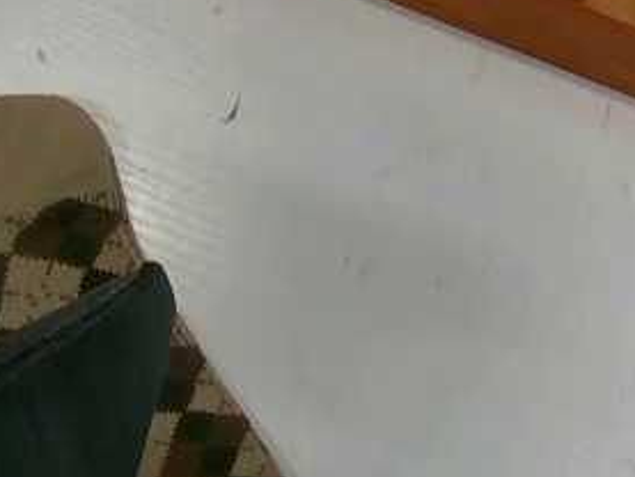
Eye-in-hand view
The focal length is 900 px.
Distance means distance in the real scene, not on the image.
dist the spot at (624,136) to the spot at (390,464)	17.7 centimeters
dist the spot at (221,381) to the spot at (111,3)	14.5 centimeters
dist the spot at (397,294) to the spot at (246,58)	11.0 centimeters
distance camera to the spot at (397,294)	35.8 centimeters
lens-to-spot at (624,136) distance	39.0 centimeters
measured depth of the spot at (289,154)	35.4 centimeters
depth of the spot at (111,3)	34.4 centimeters
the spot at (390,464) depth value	35.1 centimeters
